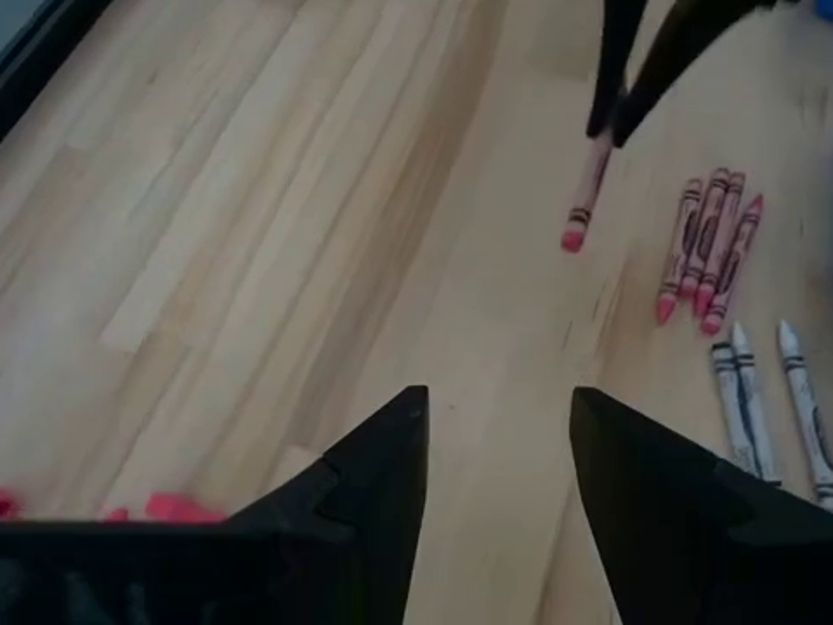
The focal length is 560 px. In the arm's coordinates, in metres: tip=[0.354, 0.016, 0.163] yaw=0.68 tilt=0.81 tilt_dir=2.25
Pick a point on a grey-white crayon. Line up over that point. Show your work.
Grey-white crayon: at (825, 483)
Where the gripper would land: (479, 519)
Error right in the picture ≈ 0.159 m
Error up in the picture ≈ 0.013 m
Picture right, in the arm's axes = (cos(yaw), sin(yaw)) = (cos(0.68), sin(0.68)) = (0.778, 0.629)
Picture up, in the arm's axes = (-sin(yaw), cos(yaw)) = (-0.629, 0.778)
Move = error right × picture right + error up × picture up = 0.159 × (0.778, 0.629) + 0.013 × (-0.629, 0.778) = (0.116, 0.110) m
Goal = tip + move = (0.354, 0.016) + (0.116, 0.110) = (0.470, 0.126) m
Distance to move = √(0.116² + 0.110²) = 0.160 m
Lined up before moving (within 0.02 m)? 0.160 ≥ 0.02, so no
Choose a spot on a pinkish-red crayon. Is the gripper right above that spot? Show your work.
Pinkish-red crayon: at (689, 198)
Where the gripper would land: (479, 519)
Error right in the picture ≈ 0.122 m
Error up in the picture ≈ 0.169 m
Picture right, in the arm's axes = (cos(yaw), sin(yaw)) = (cos(0.68), sin(0.68)) = (0.778, 0.629)
Picture up, in the arm's axes = (-sin(yaw), cos(yaw)) = (-0.629, 0.778)
Move = error right × picture right + error up × picture up = 0.122 × (0.778, 0.629) + 0.169 × (-0.629, 0.778) = (-0.011, 0.208) m
Goal = tip + move = (0.354, 0.016) + (-0.011, 0.208) = (0.343, 0.224) m
Distance to move = √((-0.011)² + 0.208²) = 0.208 m
Lined up (within 0.02 m)? 0.208 ≥ 0.02, so no
